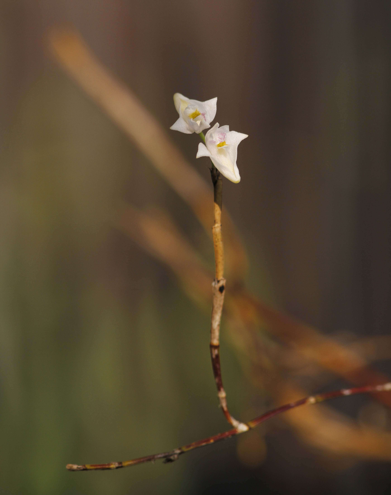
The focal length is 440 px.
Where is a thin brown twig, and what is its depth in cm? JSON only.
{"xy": [219, 298], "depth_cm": 12.5}
